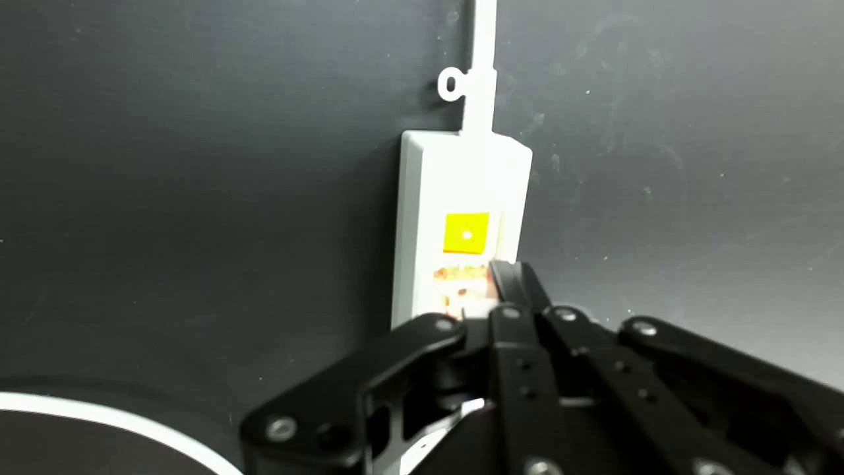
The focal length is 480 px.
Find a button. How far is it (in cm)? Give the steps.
Position in the image: (467, 226)
Endpoints: (445, 231), (486, 234)
Span in pixels = sqrt((486 - 445)**2 + (234 - 231)**2) = 41 px
Real span ~ 2.0 cm
Distance = focal length * real span / span in pixels = 480 * 2.0 / 41 = 23.4 cm
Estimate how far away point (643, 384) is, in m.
0.092
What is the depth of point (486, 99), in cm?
21.5
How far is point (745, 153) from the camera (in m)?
0.295
